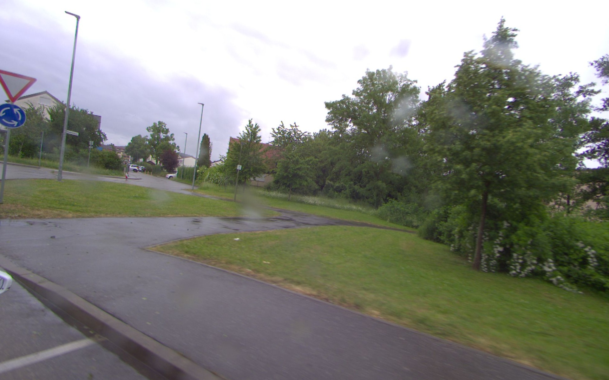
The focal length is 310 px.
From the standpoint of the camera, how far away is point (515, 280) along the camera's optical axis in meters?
8.58

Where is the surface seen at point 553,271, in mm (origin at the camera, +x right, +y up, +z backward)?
(6773, -1937, -8559)

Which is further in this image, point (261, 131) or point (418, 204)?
point (261, 131)

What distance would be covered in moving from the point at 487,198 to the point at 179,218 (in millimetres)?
10053

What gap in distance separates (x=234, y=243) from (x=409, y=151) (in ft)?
100

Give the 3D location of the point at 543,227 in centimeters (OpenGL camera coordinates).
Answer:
(673, -79, -887)

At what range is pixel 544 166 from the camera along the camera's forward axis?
844 centimetres

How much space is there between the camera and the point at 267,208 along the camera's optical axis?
21.2m

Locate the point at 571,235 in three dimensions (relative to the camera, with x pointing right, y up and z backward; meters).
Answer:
(7.54, -1.02, -8.88)

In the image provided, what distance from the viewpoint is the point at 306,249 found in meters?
8.26

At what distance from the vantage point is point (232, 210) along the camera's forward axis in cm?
1615

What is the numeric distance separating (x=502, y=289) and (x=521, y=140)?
330 centimetres

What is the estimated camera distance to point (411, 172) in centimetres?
3368

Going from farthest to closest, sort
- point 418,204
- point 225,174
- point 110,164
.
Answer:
point 110,164
point 225,174
point 418,204

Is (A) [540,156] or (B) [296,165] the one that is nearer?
(A) [540,156]

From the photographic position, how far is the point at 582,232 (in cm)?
902

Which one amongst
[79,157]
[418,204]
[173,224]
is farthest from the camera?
[79,157]

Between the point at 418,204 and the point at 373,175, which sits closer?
the point at 418,204

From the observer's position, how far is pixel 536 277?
9.03m

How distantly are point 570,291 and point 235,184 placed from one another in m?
36.6

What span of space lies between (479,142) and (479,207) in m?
2.86

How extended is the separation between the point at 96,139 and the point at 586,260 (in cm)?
5078

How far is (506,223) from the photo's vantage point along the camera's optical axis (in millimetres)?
9131
